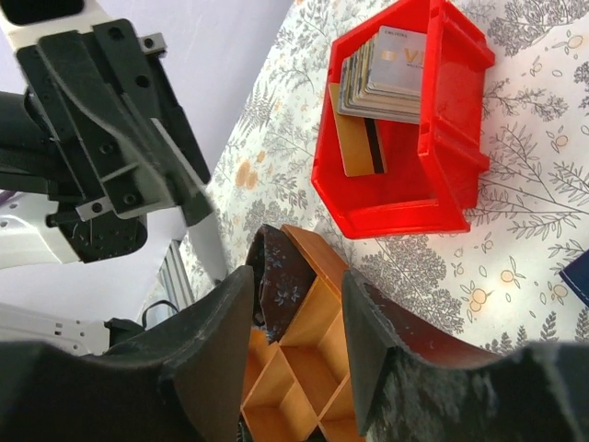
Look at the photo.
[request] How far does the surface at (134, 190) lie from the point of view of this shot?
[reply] Looks like 8.8 inches.
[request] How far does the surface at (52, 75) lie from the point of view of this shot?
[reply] Looks like 7.9 inches.
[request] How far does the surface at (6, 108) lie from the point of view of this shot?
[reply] Looks like 10.5 inches.
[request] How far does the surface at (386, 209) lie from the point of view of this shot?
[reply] Looks like 12.3 inches.
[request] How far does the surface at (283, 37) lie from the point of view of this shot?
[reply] Looks like 25.7 inches.
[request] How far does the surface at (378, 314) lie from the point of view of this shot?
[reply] Looks like 3.7 inches.
